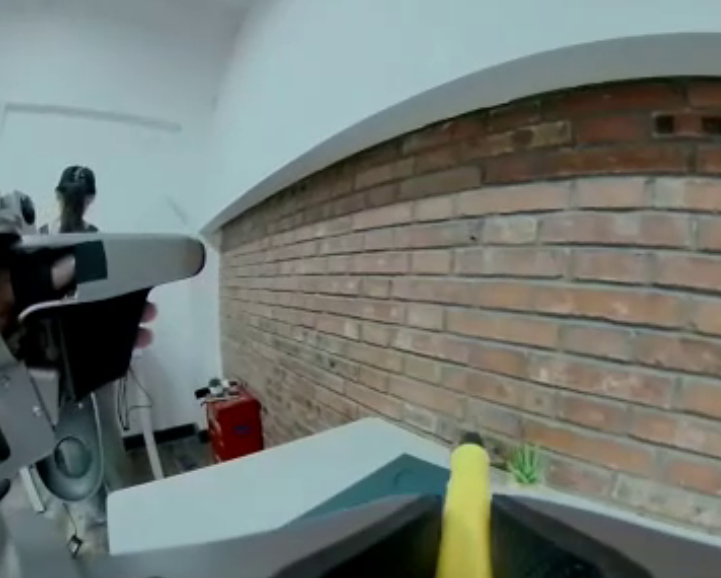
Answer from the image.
The yellow handle seen at (462, 530) sits 84 millimeters from the camera.
The estimated depth of pixel (669, 396) from the camera is 254 millimeters.
The distance separating the yellow handle seen at (462, 530) and pixel (481, 248) is roughly 514 millimeters.
The range from the camera to pixel (590, 187) is 377 millimeters.
Looking through the camera, pixel (227, 495) is about 429 millimeters away.
For pixel (365, 230) versus pixel (481, 248), the deeper object is pixel (365, 230).
From where the picture was taken, pixel (537, 215) is about 449 millimeters away.
